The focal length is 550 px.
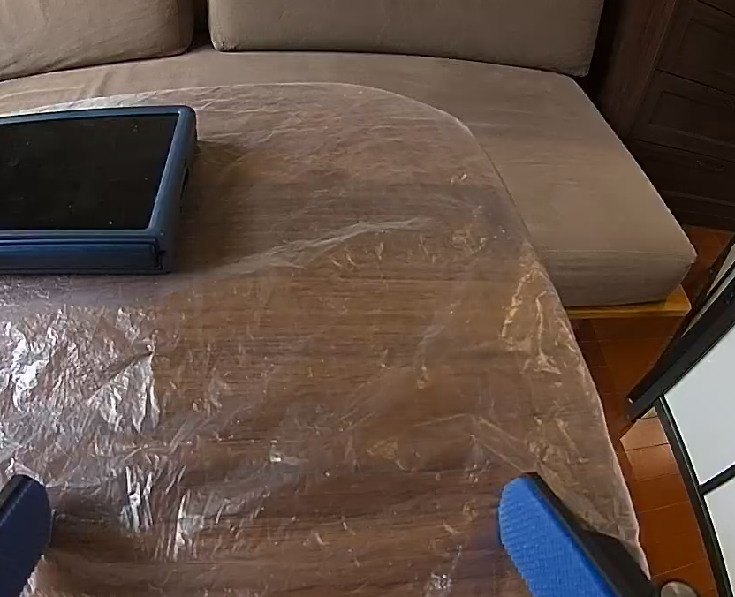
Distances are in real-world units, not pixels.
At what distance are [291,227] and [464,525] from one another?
97mm

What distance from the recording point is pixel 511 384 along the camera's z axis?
0.136 metres

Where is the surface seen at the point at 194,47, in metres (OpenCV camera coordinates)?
(-0.369, -0.578, 1.102)

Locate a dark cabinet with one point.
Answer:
[731, 32]

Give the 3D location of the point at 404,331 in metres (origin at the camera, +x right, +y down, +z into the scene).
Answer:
(0.010, 0.009, 0.142)

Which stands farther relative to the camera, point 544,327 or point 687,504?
point 687,504

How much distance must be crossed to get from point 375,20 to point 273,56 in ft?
0.780

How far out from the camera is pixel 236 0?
100.6 centimetres

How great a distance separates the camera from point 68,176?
5.82 inches

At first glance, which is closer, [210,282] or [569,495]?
[569,495]

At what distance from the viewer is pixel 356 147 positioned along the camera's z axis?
0.192m

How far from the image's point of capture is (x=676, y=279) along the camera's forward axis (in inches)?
37.98

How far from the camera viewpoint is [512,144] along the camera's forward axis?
0.997 m

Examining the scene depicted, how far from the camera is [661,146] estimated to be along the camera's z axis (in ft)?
4.181

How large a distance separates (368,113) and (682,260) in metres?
0.946

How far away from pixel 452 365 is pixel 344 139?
9.8cm

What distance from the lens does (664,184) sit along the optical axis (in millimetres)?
1375
